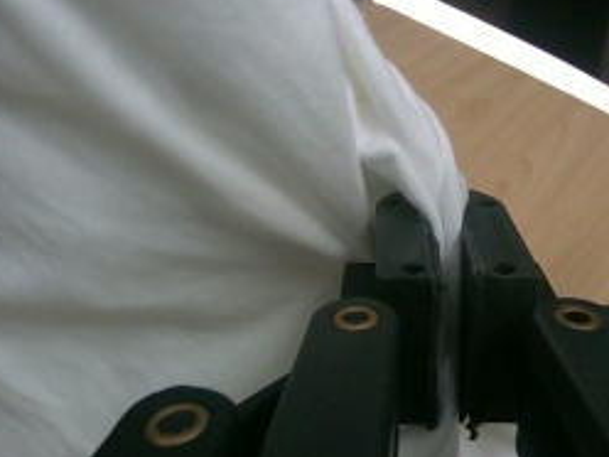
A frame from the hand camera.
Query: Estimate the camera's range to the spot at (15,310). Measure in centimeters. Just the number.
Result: 13.1
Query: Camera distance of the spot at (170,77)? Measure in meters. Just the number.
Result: 0.104
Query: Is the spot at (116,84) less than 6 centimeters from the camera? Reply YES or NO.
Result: NO
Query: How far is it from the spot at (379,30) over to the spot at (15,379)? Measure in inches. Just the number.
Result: 17.7
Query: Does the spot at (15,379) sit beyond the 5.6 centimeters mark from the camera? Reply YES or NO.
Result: YES
